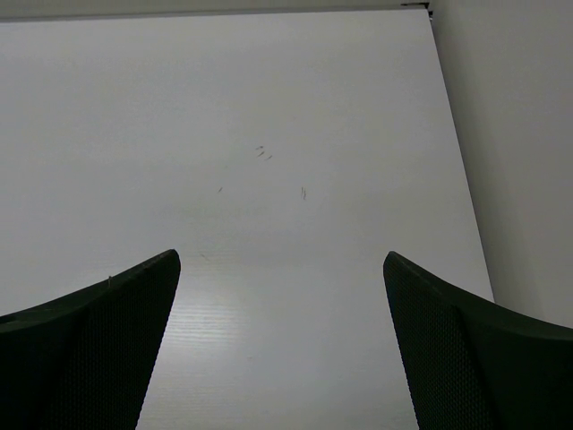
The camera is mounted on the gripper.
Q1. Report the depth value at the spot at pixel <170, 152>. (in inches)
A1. 20.3 inches.

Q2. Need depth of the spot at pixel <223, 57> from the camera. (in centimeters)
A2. 58.3 centimeters.

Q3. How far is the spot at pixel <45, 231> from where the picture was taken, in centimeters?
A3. 47.5 centimeters.

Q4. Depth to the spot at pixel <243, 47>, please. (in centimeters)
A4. 59.0 centimeters.

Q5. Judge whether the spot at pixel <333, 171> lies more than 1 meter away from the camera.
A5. No.

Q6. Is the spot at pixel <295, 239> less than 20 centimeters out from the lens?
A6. No.

